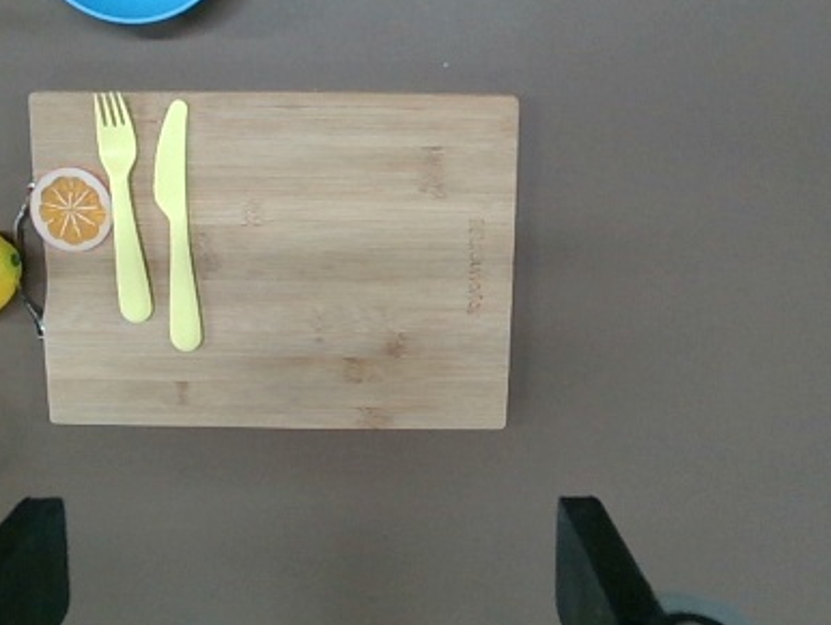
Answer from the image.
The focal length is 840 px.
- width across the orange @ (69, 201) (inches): 2
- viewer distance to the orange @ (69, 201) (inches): 22
